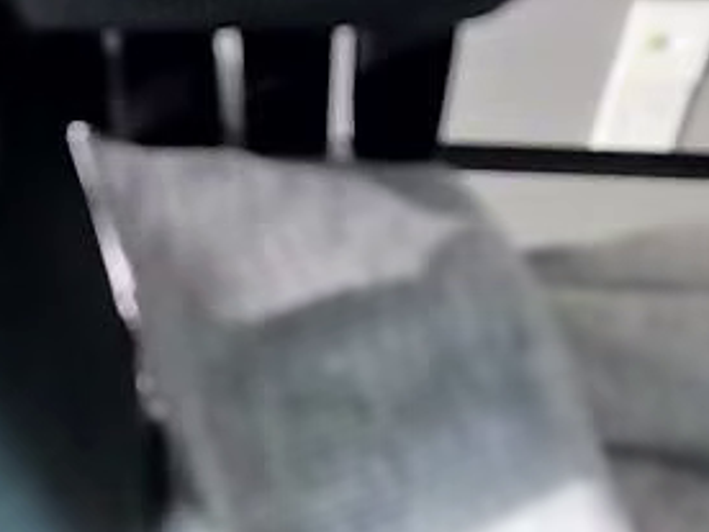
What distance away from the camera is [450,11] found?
0.239 ft

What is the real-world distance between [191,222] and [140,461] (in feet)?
0.10

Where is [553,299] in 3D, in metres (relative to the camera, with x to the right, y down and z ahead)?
(0.029, 0.005, 0.121)

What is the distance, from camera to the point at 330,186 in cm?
10.4

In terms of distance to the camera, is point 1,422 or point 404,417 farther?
point 404,417

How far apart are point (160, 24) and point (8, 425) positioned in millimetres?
40

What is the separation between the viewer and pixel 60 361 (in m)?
0.07

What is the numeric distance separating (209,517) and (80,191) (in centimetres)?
4.8

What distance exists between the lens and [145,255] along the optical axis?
0.317 ft

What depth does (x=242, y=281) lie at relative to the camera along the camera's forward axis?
3.97 inches

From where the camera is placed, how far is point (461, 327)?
0.10 meters

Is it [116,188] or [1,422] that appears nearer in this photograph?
[1,422]

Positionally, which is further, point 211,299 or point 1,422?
point 211,299

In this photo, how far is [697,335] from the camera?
0.387 ft

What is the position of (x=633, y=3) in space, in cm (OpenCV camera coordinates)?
(26.6, -25.5, 77.0)

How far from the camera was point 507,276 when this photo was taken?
0.335 ft

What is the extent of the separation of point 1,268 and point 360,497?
5.8 cm

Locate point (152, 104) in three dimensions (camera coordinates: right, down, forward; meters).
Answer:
(-0.028, -0.023, 0.105)

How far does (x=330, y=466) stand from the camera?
10.1cm

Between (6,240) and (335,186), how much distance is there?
5.0 cm
